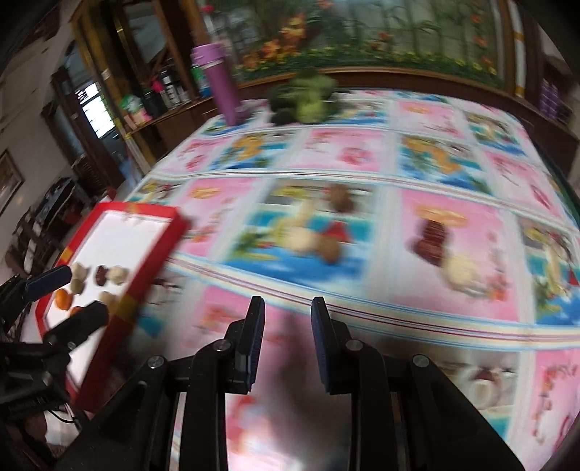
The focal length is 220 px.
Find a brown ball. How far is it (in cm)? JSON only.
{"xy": [329, 249], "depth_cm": 15.5}
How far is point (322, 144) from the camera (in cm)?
28.7
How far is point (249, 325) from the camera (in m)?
0.088
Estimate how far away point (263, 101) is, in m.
0.536
